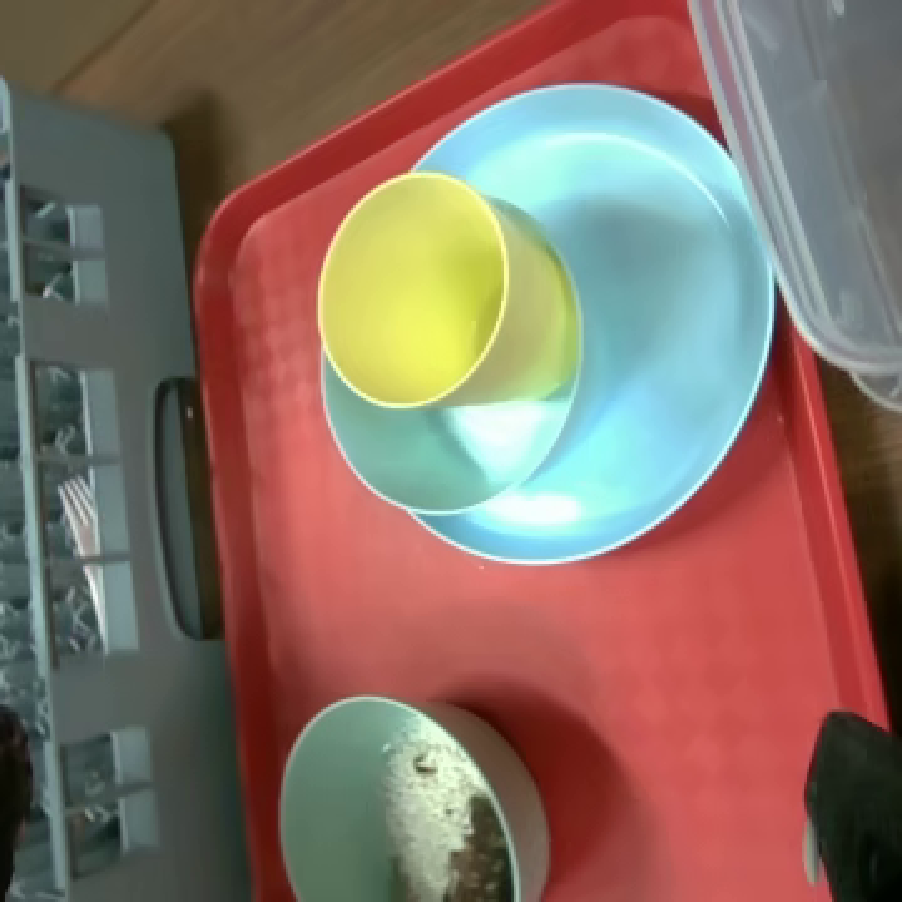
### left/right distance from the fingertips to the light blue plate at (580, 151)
right by 0.06 m

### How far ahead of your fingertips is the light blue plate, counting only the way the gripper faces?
0.27 m

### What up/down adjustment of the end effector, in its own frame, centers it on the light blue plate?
up by 0.04 m

